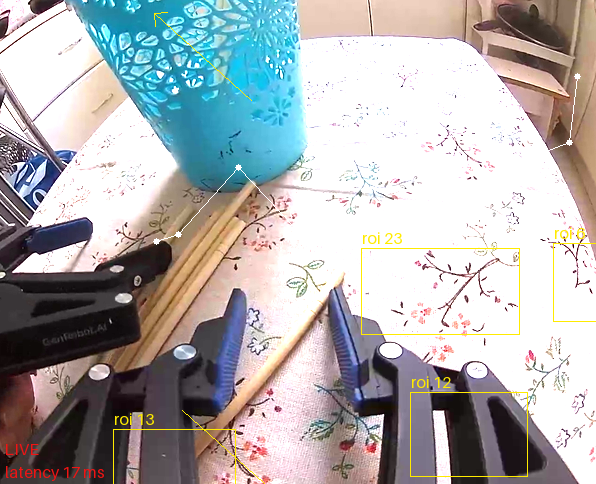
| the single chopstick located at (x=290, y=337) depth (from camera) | 12 centimetres |
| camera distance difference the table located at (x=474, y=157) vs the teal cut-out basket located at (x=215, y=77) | 5 centimetres |
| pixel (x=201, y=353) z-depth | 8 centimetres |
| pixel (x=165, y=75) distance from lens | 11 centimetres |
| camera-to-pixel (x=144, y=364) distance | 12 centimetres |
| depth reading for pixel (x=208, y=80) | 12 centimetres |
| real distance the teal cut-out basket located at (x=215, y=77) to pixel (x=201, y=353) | 12 centimetres |
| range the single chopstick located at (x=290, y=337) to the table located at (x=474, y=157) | 16 centimetres |
